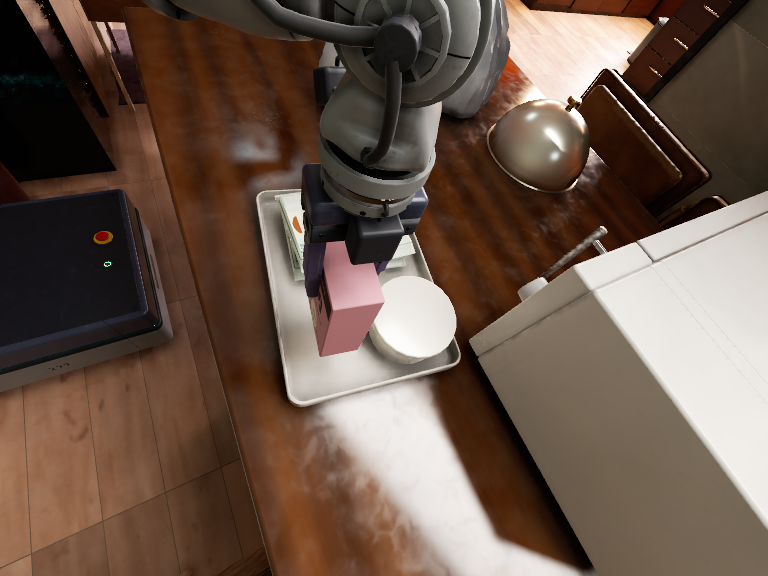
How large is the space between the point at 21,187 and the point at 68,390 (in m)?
0.763

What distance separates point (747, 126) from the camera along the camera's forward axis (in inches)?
49.04

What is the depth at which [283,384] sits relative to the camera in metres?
0.456

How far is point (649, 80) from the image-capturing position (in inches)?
116.00

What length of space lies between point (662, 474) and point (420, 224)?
19.42 inches

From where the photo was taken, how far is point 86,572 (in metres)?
0.850

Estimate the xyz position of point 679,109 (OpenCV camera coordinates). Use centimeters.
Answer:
(125.1, -75.6, 140.1)

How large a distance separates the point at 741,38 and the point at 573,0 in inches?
128.13

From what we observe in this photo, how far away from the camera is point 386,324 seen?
46.5 centimetres

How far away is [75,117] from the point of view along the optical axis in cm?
117.8

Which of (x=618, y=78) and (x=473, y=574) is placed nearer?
(x=473, y=574)

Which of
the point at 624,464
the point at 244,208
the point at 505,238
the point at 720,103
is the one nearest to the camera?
the point at 624,464

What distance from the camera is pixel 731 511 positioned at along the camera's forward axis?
0.894ft

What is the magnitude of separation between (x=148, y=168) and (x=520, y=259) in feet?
5.212

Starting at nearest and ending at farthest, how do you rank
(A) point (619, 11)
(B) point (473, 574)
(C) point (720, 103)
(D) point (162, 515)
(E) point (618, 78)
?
(B) point (473, 574)
(D) point (162, 515)
(E) point (618, 78)
(C) point (720, 103)
(A) point (619, 11)

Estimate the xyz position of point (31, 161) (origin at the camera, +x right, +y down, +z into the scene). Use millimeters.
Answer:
(-1319, -473, 1239)

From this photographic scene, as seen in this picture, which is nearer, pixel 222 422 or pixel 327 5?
pixel 327 5

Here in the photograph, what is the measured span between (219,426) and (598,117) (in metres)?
1.586

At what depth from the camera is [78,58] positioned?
128.3cm

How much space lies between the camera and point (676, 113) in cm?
141.4

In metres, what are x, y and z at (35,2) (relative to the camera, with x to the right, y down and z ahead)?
(-1.101, -0.902, 1.046)

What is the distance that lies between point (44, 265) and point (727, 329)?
1.428m

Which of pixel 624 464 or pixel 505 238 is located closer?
pixel 624 464
